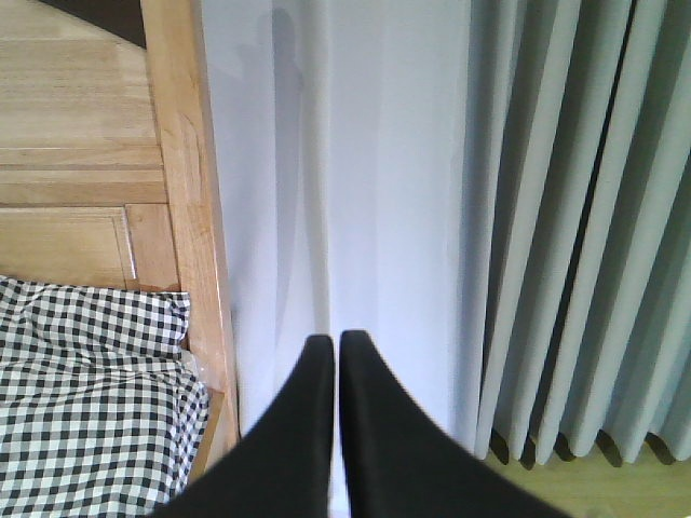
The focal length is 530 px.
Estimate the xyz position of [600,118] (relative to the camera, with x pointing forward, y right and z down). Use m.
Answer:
(0.926, 0.458, -0.203)

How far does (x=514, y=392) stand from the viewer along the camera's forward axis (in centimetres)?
122.5

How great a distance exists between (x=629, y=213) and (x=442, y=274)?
41.2 cm

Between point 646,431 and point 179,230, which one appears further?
point 646,431

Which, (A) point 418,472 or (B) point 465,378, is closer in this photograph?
(A) point 418,472

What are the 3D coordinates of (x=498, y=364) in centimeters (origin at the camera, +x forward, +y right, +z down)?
(114.4, 35.0, 27.2)

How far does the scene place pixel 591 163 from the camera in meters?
0.963

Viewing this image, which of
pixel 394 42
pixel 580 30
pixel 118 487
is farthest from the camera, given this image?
pixel 580 30

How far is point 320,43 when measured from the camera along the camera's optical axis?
0.775 m

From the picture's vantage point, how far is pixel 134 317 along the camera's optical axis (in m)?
0.815

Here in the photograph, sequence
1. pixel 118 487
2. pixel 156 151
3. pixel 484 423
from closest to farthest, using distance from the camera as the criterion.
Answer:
pixel 118 487 → pixel 156 151 → pixel 484 423

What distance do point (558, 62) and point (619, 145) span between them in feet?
0.610

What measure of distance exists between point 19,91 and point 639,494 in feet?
4.742

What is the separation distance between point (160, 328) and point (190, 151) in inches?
10.92

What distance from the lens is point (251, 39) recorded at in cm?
82.3

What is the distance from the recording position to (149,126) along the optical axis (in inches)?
29.27

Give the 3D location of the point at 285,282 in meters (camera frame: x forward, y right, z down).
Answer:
(0.956, -0.085, 0.082)

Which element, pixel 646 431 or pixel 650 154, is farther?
pixel 646 431

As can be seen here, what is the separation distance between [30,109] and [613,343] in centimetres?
115.0

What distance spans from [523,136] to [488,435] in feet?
2.258

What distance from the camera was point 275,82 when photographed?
0.852 metres

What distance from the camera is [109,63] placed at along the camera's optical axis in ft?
2.338

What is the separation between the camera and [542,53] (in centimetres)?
88.7
